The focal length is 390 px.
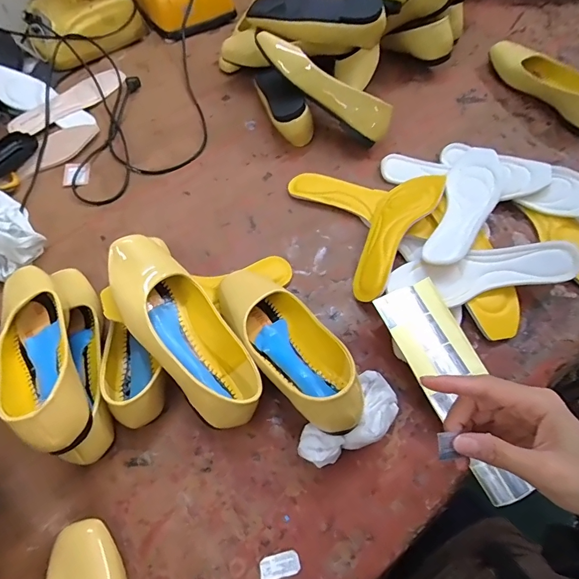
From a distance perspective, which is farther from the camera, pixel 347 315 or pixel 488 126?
pixel 488 126

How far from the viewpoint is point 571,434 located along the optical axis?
266mm

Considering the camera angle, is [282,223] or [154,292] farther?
[282,223]

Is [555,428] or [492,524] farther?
[492,524]

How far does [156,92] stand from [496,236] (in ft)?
2.181

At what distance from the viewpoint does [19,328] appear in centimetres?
48.2

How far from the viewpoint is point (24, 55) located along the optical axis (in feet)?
2.660

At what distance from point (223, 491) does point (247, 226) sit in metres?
0.358

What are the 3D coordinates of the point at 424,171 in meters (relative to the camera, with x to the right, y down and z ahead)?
(0.215, -0.187, 0.626)

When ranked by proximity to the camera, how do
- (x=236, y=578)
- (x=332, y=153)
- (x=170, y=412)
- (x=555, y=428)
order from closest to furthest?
1. (x=555, y=428)
2. (x=236, y=578)
3. (x=170, y=412)
4. (x=332, y=153)

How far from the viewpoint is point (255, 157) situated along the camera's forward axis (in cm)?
66.6

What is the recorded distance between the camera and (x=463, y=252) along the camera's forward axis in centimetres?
53.1

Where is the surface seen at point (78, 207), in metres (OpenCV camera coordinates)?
(-0.340, -0.132, 0.633)

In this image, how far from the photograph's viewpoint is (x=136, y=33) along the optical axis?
848 mm

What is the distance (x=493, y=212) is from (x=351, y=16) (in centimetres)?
39.0

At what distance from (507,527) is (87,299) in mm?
632

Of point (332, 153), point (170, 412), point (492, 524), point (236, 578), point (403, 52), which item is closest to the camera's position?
point (236, 578)

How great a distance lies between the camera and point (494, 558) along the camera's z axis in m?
0.463

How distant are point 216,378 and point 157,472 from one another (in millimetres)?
120

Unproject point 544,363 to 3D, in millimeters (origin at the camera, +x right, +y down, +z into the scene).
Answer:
(313, 90, 482)

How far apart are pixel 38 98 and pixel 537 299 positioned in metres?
0.909

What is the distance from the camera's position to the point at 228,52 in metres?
0.732

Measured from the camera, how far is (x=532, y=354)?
1.613 feet
